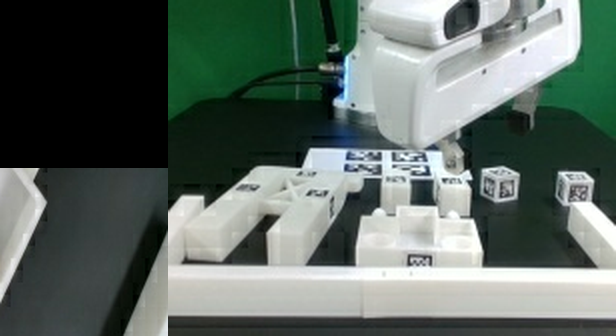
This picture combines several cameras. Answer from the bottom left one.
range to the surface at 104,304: 8.0 in
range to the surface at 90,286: 7.7 in
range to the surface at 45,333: 7.4 in
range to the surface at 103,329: 8.1 in
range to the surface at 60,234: 7.0 in
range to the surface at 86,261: 7.5 in
